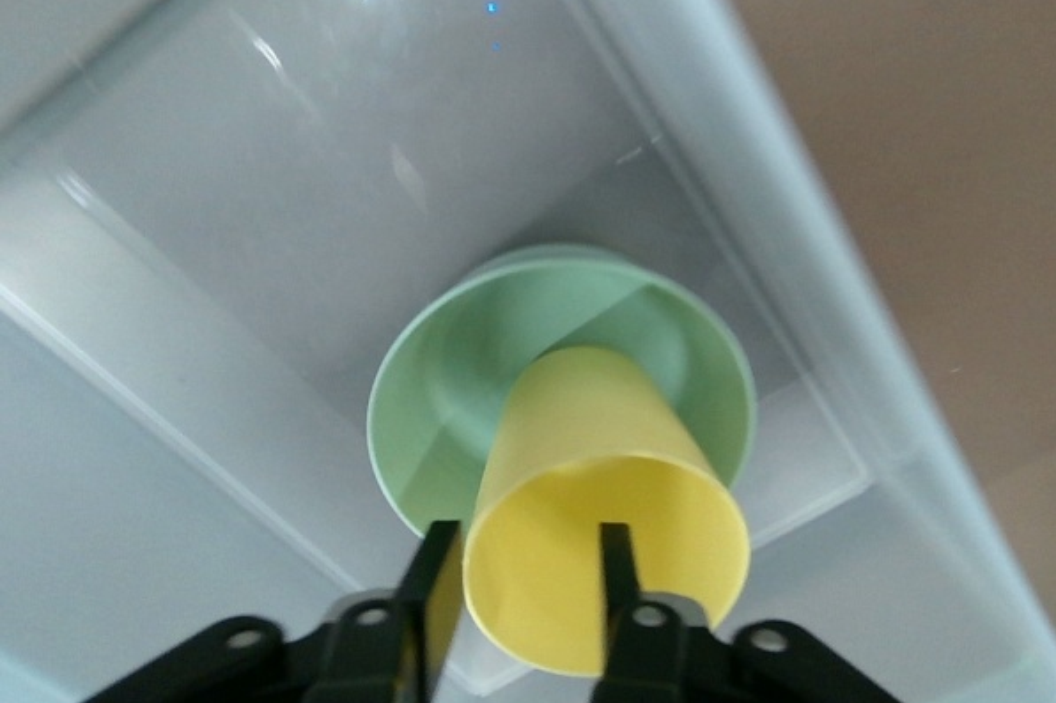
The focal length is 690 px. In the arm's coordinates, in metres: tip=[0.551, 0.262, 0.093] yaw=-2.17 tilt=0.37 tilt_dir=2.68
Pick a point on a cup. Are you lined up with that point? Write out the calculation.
Cup: at (594, 480)
Going straight down, the gripper lands at: (528, 411)
Error right in the image ≈ 0.022 m
Error up in the image ≈ -0.036 m
Image right, in the arm's axes = (cos(yaw), sin(yaw)) = (cos(-2.17), sin(-2.17)) = (-0.564, -0.826)
Image up, in the arm's axes = (-sin(yaw), cos(yaw)) = (0.826, -0.564)
Move = error right × image right + error up × image up = 0.022 × (-0.564, -0.826) + (-0.036) × (0.826, -0.564) = (-0.042, 0.002) m
New position = tip + move = (0.551, 0.262) + (-0.042, 0.002) = (0.509, 0.264) m
Length of the move = √((-0.042)² + 0.002²) = 0.042 m
Lined up (within 0.02 m)? 0.042 ≥ 0.02, so no
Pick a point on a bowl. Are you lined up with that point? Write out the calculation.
Bowl: at (504, 356)
Going straight down, the gripper lands at: (528, 411)
Error right in the image ≈ -0.009 m
Error up in the image ≈ -0.004 m
Image right, in the arm's axes = (cos(yaw), sin(yaw)) = (cos(-2.17), sin(-2.17)) = (-0.564, -0.826)
Image up, in the arm's axes = (-sin(yaw), cos(yaw)) = (0.826, -0.564)
Move = error right × image right + error up × image up = -0.009 × (-0.564, -0.826) + (-0.004) × (0.826, -0.564) = (0.002, 0.010) m
New position = tip + move = (0.551, 0.262) + (0.002, 0.010) = (0.553, 0.272) m
Length of the move = √(0.002² + 0.010²) = 0.010 m
Lined up (within 0.02 m)? 0.010 < 0.02, so yes
